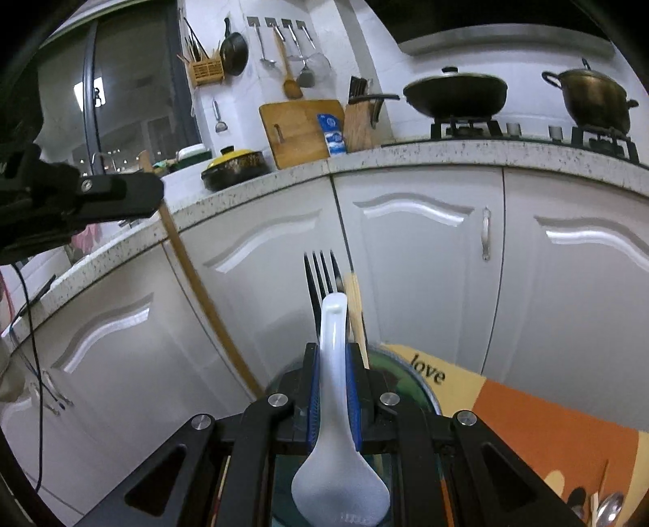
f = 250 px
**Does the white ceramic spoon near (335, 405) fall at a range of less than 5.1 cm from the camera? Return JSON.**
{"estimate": false}

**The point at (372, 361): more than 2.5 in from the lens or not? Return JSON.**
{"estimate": true}

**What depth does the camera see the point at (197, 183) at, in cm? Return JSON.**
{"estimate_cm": 88.3}

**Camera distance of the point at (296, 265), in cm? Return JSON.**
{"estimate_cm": 65.0}

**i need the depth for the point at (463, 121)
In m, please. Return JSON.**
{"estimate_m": 0.499}

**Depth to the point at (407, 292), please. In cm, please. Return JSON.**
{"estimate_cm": 66.2}

